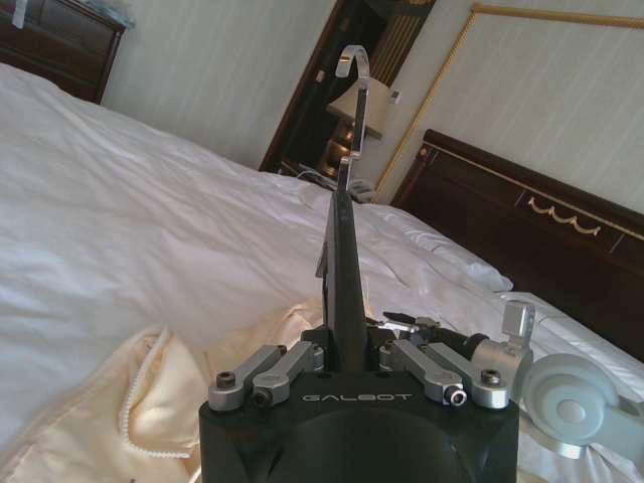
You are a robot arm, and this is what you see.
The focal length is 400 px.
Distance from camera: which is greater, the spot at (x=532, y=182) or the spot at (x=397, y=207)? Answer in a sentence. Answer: Of the pair the spot at (x=532, y=182) and the spot at (x=397, y=207), the one farther out is the spot at (x=397, y=207).
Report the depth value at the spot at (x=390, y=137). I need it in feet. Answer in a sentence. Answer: The range from the camera to the spot at (x=390, y=137) is 9.3 ft.
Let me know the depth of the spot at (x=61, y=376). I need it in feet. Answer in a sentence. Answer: The range from the camera to the spot at (x=61, y=376) is 1.1 ft.
